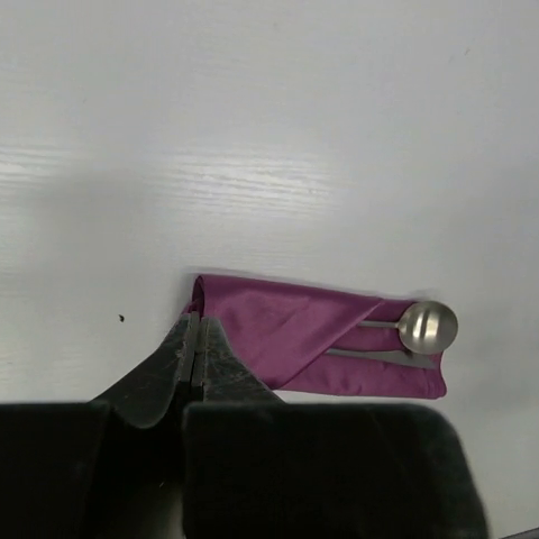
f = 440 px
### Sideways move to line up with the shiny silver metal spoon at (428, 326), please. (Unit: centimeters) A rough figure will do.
19 cm right, roughly.

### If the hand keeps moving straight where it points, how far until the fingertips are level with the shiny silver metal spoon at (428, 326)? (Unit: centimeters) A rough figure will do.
About 12 cm, forward only.

